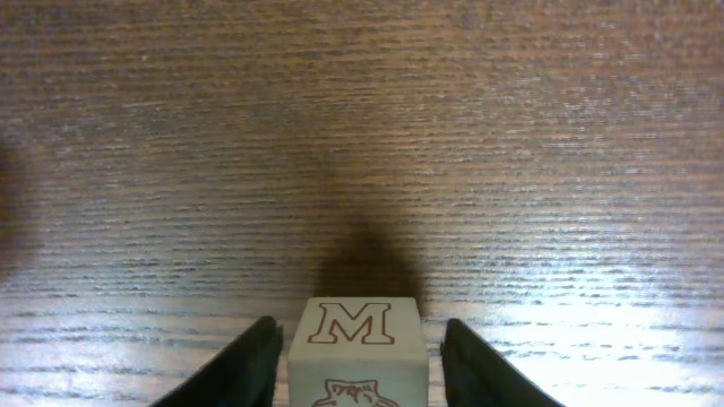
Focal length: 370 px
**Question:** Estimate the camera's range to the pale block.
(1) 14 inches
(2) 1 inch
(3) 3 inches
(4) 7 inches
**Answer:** 3

